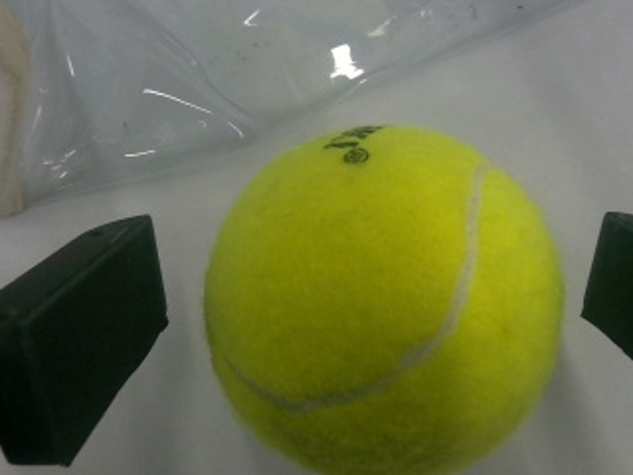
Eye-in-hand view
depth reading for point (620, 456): 10.5 cm
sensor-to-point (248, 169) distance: 12.9 cm
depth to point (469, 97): 12.8 cm
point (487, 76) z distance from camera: 12.9 cm
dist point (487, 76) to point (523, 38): 1.8 cm
